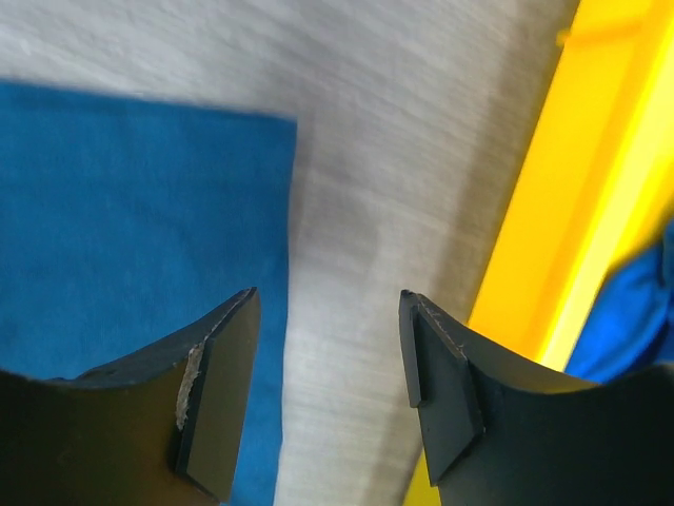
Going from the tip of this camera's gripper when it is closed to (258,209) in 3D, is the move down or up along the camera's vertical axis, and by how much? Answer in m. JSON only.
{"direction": "up", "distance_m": 0.035}

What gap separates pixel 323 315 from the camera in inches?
7.18

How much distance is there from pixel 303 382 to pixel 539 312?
0.106 meters

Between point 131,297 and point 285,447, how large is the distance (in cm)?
10.4

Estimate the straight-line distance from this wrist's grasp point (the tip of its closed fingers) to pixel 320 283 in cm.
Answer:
2.8

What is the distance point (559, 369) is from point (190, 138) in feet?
0.501

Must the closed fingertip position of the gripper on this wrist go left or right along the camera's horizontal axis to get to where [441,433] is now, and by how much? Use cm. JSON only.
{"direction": "right", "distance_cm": 2.8}

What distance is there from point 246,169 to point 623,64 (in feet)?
0.435

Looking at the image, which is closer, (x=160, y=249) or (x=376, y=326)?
(x=160, y=249)

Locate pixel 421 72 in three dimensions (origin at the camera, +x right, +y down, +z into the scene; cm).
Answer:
(3.2, -6.9, 15.8)

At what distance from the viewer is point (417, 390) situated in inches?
4.96

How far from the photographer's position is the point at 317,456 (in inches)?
8.18

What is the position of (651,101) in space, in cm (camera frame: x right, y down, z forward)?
(9.1, -4.4, 11.8)

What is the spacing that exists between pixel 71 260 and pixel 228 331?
8.6cm

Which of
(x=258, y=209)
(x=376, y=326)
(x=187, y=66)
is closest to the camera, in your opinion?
(x=187, y=66)

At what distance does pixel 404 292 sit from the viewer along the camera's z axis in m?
0.158

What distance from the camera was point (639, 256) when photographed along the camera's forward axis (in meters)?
0.206

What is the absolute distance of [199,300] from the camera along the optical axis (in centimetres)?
16.7

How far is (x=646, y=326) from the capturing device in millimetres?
198

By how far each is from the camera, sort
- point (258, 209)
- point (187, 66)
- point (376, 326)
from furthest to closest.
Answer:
point (376, 326), point (258, 209), point (187, 66)

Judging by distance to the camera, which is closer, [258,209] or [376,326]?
[258,209]

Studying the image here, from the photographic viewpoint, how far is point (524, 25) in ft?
0.526

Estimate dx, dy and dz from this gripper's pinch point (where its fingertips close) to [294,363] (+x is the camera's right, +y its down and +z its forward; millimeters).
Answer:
(-17, 32, 38)

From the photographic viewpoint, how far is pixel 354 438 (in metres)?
0.209

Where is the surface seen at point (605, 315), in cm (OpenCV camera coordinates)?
(13.1, 3.1, 20.2)

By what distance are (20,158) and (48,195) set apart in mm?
14
